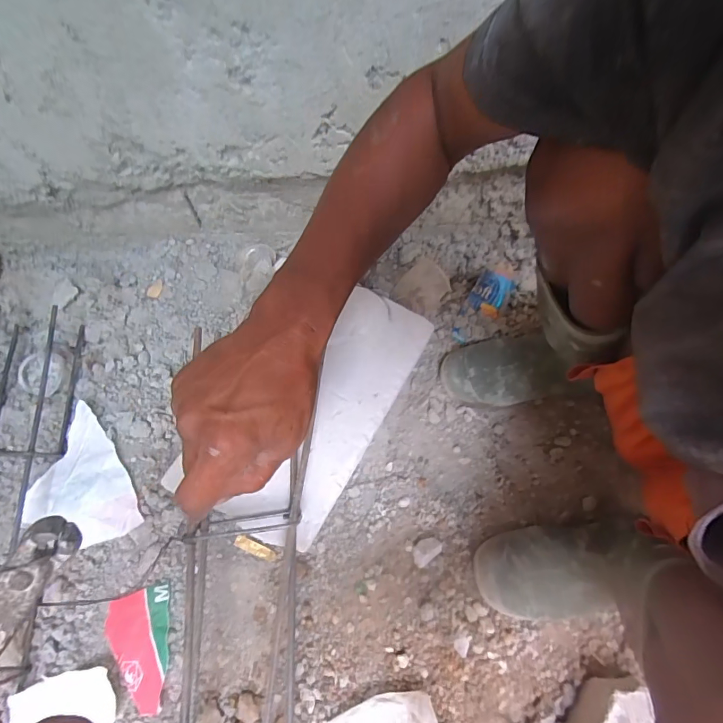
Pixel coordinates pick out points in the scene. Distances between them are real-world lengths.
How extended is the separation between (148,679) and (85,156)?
2.092 feet

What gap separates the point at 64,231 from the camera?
2.098 ft

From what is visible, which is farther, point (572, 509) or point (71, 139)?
point (572, 509)

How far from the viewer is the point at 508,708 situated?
1.602 feet

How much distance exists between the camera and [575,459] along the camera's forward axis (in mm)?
579

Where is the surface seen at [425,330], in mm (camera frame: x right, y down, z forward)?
(93, -44, 590)

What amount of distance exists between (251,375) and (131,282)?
0.557 meters

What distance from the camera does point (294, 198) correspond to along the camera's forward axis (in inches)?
24.13

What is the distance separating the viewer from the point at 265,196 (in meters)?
0.610

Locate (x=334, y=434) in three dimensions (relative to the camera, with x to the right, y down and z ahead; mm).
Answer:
(-34, 95, 521)

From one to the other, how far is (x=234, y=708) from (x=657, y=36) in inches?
26.87

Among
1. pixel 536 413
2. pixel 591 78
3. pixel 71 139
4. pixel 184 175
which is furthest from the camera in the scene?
pixel 536 413

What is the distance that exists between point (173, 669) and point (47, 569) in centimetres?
39.4

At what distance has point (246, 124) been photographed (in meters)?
0.478

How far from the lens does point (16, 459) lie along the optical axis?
0.572m

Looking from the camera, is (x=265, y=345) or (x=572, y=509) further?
(x=572, y=509)

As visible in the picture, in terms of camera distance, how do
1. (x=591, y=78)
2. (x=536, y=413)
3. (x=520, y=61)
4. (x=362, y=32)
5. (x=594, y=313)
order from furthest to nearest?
(x=536, y=413), (x=362, y=32), (x=594, y=313), (x=520, y=61), (x=591, y=78)

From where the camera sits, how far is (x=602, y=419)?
0.589 m

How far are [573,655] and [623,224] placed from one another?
52.9 cm

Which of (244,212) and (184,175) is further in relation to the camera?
(244,212)

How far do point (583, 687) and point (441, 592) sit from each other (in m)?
0.191

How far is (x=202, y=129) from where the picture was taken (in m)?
0.481

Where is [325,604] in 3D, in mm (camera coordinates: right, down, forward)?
(-45, 313, 512)
